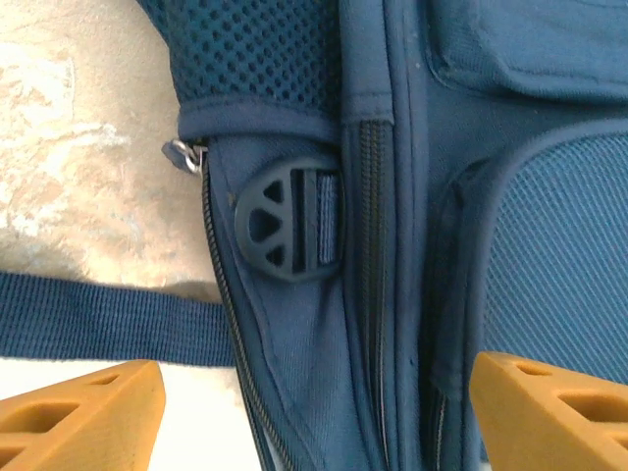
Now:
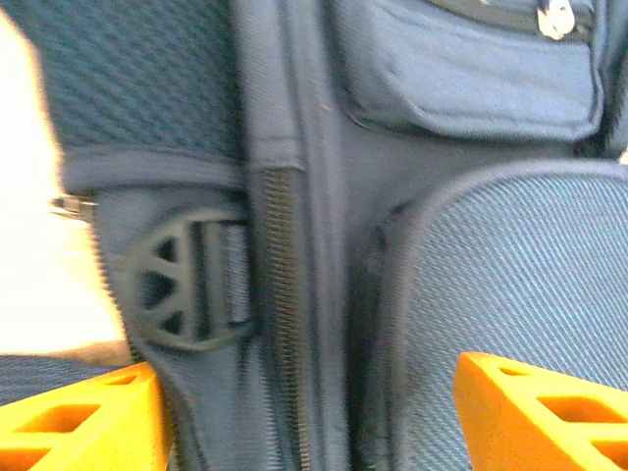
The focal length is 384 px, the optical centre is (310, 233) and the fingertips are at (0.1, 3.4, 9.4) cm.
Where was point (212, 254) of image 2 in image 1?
[309, 199]
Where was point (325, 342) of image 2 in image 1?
[405, 286]
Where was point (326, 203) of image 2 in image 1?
[412, 156]
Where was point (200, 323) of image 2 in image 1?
[296, 259]
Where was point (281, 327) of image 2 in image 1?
[366, 269]
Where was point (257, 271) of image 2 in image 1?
[346, 217]
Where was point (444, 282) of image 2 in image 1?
[523, 234]
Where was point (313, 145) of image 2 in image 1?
[403, 101]
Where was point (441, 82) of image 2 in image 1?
[530, 41]
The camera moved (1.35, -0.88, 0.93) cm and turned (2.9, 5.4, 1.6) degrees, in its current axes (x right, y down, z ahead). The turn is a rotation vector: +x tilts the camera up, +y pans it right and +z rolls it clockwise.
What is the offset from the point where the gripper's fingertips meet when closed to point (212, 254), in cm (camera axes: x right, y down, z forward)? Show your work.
Same point in image 1: (309, 199)
Lens distortion: small
Without the rotation = (309, 199) rotated by (-2.9, -5.4, -1.6) degrees = (272, 219)
Shift in x = 272 - 212 = 60 px
Pixels from centre = 272 - 310 = -38 px
Depth = (focal length * move right - pixels from centre * move ahead) / shift = (384 * 1.35 - (-38) * 0.93) / 60 = (518.4 - (-35.34)) / 60 = 553.74 / 60 = 9.2 cm
Right of the camera = (x - centre x) * depth / focal length = (212 - 310) * 9.2 / 384 = -2.3 cm
Down from the camera = (y - centre y) * depth / focal length = (254 - 233) * 9.2 / 384 = 0.5 cm
Offset = (right, down, depth) - fingertips = (-2.3, 0.5, 9.2) - (0.1, 3.4, 9.4) = (-2.4, -2.9, -0.2) cm
If I closed now, would that point be between the fingertips? no
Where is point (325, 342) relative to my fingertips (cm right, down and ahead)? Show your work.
Same point in image 1: (405, 286)
Lens distortion: small
Without the rotation = (405, 286) rotated by (-2.9, -5.4, -1.6) degrees = (370, 303)
Shift in x = 370 - 325 = 45 px
Pixels from centre = 370 - 310 = 60 px
Depth = (focal length * move right - pixels from centre * move ahead) / shift = (384 * 1.35 - 60 * 0.93) / 45 = (518.4 - 55.8) / 45 = 462.6 / 45 = 10.3 cm
Right of the camera = (x - centre x) * depth / focal length = (325 - 310) * 10.3 / 384 = 0.4 cm
Down from the camera = (y - centre y) * depth / focal length = (342 - 233) * 10.3 / 384 = 2.9 cm
Offset = (right, down, depth) - fingertips = (0.4, 2.9, 10.3) - (0.1, 3.4, 9.4) = (0.3, -0.5, 0.9) cm
If I closed now, would that point be between the fingertips? maybe
